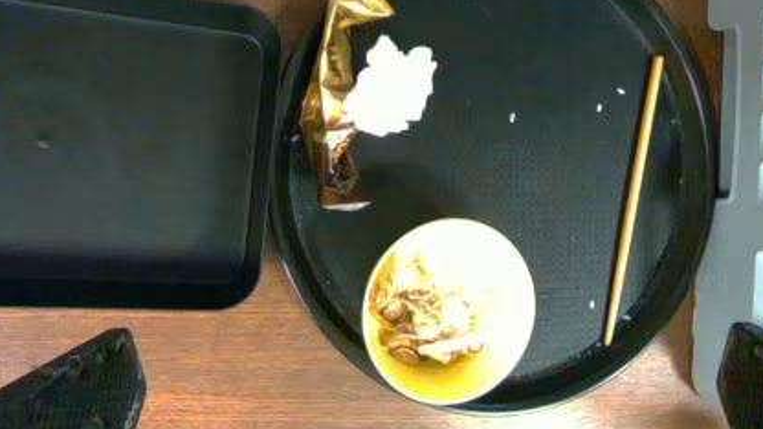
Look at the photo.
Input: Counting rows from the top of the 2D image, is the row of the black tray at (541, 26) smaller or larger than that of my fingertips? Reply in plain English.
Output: The row number is smaller for the black tray at (541, 26).
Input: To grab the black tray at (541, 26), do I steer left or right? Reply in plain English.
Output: The black tray at (541, 26) is positioned to the gripper's right.
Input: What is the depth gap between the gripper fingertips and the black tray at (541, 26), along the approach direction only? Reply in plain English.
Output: Moving straight along its axis, the tool tip reaches the level of the black tray at (541, 26) after 15.7 inches.
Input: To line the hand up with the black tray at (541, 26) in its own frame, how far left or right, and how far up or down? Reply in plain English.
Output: In the gripper frame, pointing the fingers straight at the black tray at (541, 26) calls for a shift of 3.3 inches to the right and 1.9 inches down.
